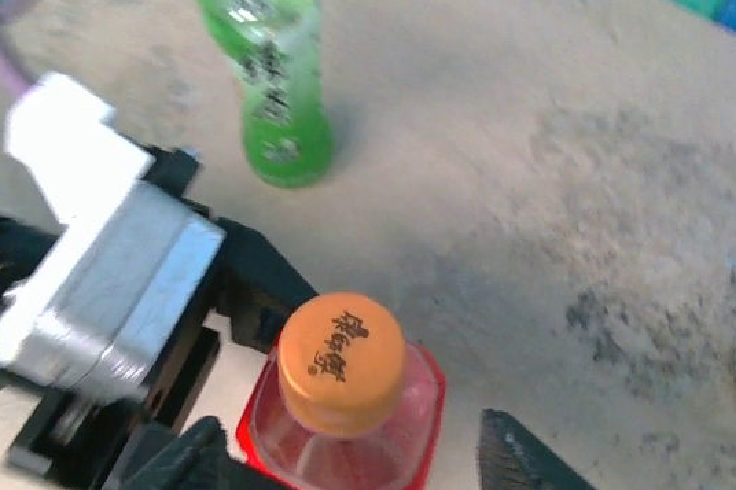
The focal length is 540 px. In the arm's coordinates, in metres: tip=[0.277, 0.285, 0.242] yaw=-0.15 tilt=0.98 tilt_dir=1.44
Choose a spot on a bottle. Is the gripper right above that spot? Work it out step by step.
Bottle: pixel (341, 416)
Where the gripper would land: (360, 479)
Gap right in the image ≈ -0.003 m
Gap up in the image ≈ 0.009 m
Image right, in the arm's axes = (cos(yaw), sin(yaw)) = (cos(-0.15), sin(-0.15)) = (0.989, -0.149)
Image up, in the arm's axes = (-sin(yaw), cos(yaw)) = (0.149, 0.989)
Move = gap right × image right + gap up × image up = -0.003 × (0.989, -0.149) + 0.009 × (0.149, 0.989) = (-0.002, 0.009) m
Goal = tip + move = (0.277, 0.285) + (-0.002, 0.009) = (0.275, 0.294) m
Distance to move = √((-0.002)² + 0.009²) = 0.009 m
Lined up (within 0.02 m)? 0.009 < 0.02, so yes
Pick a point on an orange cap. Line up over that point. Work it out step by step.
Orange cap: pixel (341, 343)
Where the gripper would land: (360, 479)
Gap right in the image ≈ -0.003 m
Gap up in the image ≈ 0.025 m
Image right, in the arm's axes = (cos(yaw), sin(yaw)) = (cos(-0.15), sin(-0.15)) = (0.989, -0.149)
Image up, in the arm's axes = (-sin(yaw), cos(yaw)) = (0.149, 0.989)
Move = gap right × image right + gap up × image up = -0.003 × (0.989, -0.149) + 0.025 × (0.149, 0.989) = (0.001, 0.025) m
Goal = tip + move = (0.277, 0.285) + (0.001, 0.025) = (0.278, 0.310) m
Distance to move = √(0.001² + 0.025²) = 0.025 m
Lined up before moving (within 0.02 m)? 0.025 ≥ 0.02, so no
